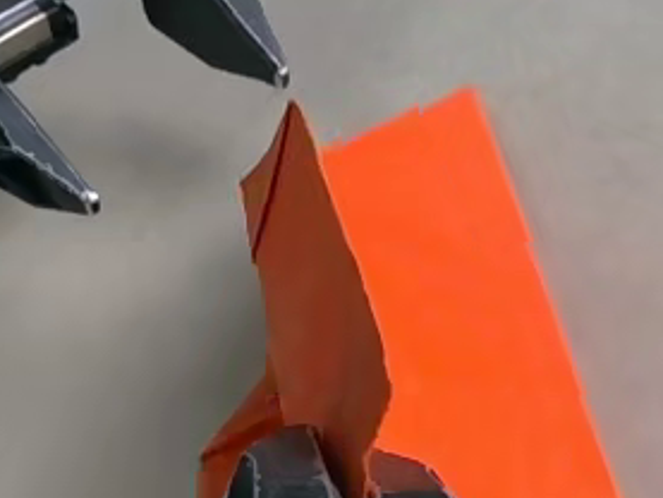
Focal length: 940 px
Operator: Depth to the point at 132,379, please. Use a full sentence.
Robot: From the viewpoint of this photo, the point at 132,379 is 204 mm away.
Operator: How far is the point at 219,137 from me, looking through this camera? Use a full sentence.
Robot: Measured from the camera, the point at 219,137 is 248 mm away.
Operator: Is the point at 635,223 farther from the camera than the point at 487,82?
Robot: Nope
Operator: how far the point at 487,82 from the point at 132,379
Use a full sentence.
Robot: Measured in 3D, the distance from the point at 487,82 to the point at 132,379 is 101 mm.
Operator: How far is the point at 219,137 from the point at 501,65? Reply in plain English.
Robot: Straight-line distance, the point at 219,137 to the point at 501,65: 76 mm.
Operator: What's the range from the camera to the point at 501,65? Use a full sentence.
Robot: From the lens, the point at 501,65 is about 212 mm away.
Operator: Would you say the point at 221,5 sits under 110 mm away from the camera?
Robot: Nope
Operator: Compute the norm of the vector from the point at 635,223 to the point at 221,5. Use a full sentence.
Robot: Taking depth into account, the point at 635,223 and the point at 221,5 are 104 mm apart.
